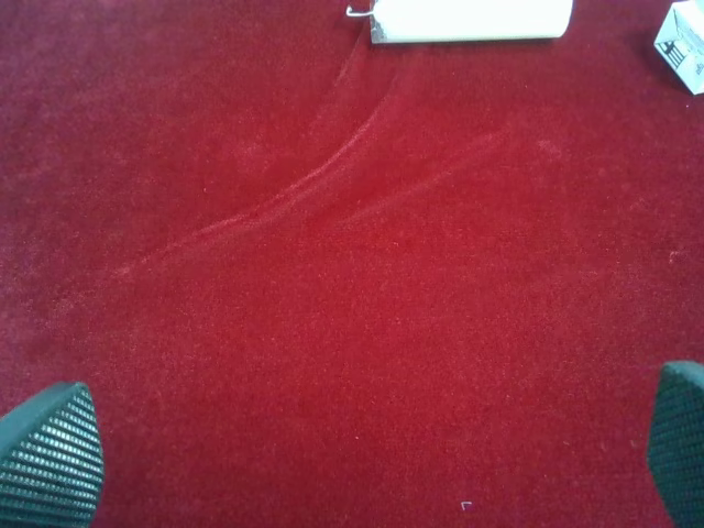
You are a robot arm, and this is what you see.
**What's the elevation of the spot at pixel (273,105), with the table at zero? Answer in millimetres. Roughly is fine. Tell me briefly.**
It's 0 millimeters up.

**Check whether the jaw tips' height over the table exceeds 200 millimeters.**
Yes.

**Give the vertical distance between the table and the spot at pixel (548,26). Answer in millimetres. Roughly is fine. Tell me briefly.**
It's 16 millimeters up.

